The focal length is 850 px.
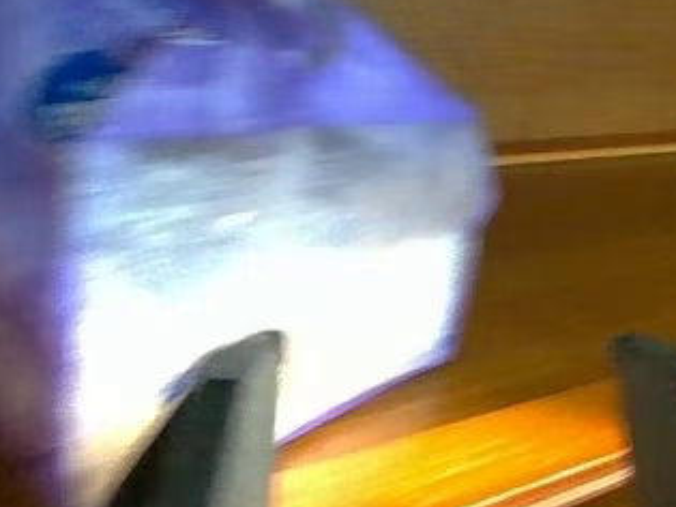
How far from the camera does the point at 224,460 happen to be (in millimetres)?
86

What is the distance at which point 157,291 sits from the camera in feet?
0.391

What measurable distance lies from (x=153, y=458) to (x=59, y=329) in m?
0.032

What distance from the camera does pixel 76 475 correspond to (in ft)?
0.398

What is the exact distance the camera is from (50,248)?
112mm

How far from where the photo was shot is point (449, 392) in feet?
0.587

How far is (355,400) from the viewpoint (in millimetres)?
168

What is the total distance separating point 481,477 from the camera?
0.503 feet

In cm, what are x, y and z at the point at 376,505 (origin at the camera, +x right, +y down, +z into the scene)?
(0.7, 4.3, 14.2)

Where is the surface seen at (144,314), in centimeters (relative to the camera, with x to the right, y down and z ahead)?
(-2.7, 0.9, 11.9)

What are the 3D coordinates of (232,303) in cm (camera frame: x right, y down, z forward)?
(-1.6, 0.8, 13.1)

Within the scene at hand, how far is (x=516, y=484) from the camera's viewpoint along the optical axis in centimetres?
15.3

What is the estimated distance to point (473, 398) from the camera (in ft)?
0.582
